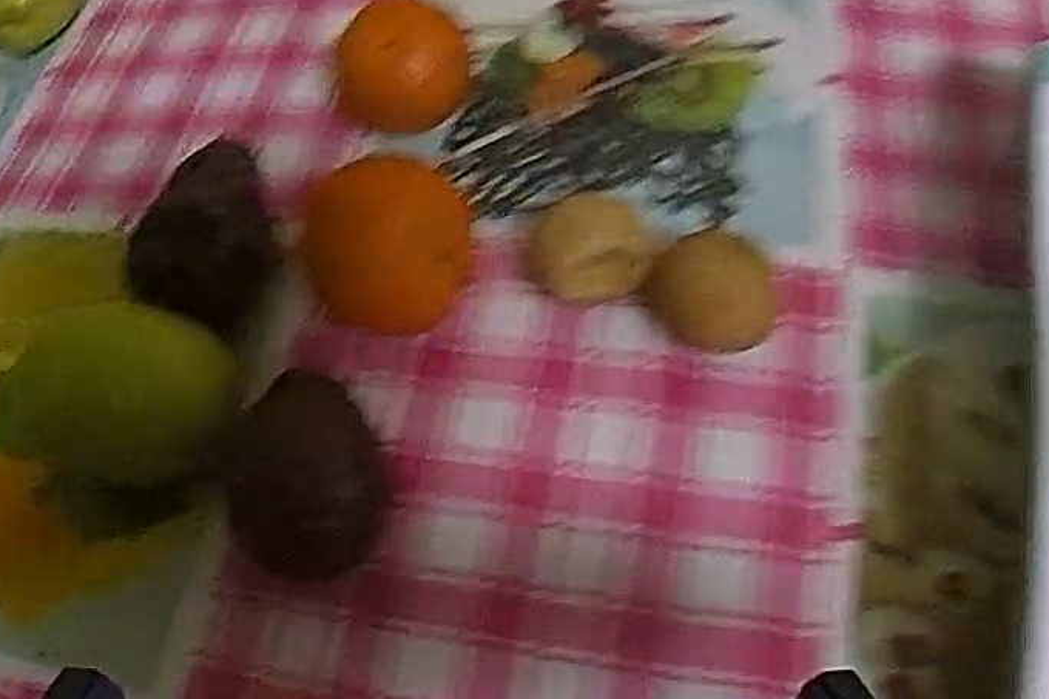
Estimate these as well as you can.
- Could you tell me whether the orange near [381, 226] would fit into a gap 6 cm wide? Yes or no?
- Yes
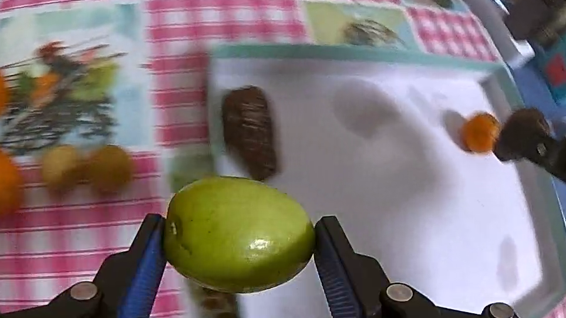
- Could you tell me whether the green fruit near [235, 234] would fit into a gap 3 cm wide? Yes or no?
- No
